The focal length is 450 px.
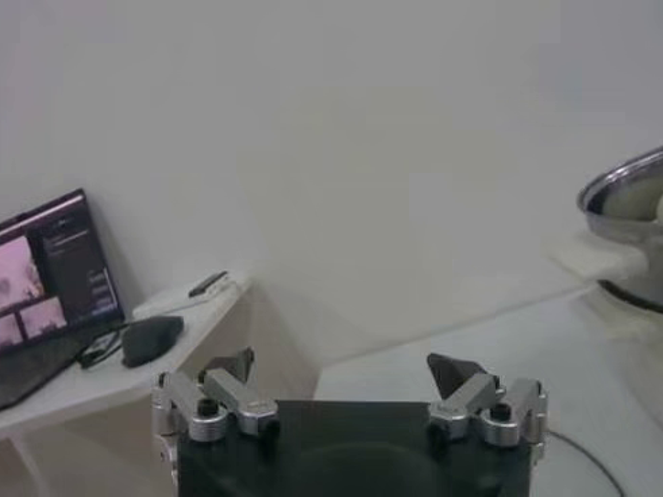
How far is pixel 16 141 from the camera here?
2.619 feet

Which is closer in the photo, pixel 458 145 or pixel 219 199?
pixel 458 145

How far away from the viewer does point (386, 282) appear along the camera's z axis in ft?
2.481

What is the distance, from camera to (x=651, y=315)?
346 millimetres

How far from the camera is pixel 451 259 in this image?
73.0 cm

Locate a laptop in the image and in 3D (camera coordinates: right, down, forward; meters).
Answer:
(27, 276), at (-0.580, 0.053, 0.831)

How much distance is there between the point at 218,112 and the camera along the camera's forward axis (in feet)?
2.392

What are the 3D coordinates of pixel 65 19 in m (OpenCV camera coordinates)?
(-0.446, -0.383, 0.731)

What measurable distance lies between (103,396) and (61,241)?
44.7 centimetres

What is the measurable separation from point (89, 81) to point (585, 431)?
87.4 centimetres

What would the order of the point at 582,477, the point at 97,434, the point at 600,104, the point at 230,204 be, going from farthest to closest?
the point at 97,434 → the point at 230,204 → the point at 600,104 → the point at 582,477

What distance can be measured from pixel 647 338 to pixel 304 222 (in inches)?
20.05

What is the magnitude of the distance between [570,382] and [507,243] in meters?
0.251

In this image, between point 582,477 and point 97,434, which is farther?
point 97,434

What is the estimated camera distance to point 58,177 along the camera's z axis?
0.803 meters

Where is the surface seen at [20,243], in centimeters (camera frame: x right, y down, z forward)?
(-58.8, -0.9, 82.5)

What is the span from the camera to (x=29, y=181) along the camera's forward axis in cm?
81.4

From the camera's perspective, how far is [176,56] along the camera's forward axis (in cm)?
71.7
